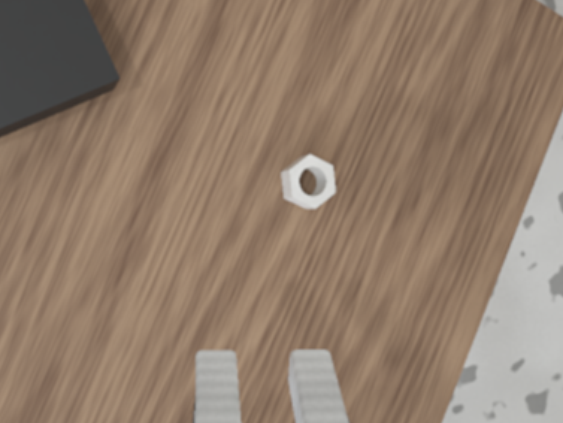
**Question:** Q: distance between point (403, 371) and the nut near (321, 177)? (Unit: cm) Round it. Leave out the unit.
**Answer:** 6

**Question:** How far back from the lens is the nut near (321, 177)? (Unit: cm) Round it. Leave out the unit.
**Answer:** 19

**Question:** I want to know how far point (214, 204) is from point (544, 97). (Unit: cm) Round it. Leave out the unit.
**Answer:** 11

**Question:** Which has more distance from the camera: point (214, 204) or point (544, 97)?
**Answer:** point (544, 97)

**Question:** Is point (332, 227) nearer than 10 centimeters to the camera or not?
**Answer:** No

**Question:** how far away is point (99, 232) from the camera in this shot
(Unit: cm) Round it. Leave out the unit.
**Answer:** 17

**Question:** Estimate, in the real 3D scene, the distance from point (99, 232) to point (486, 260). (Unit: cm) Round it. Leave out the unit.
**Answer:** 12

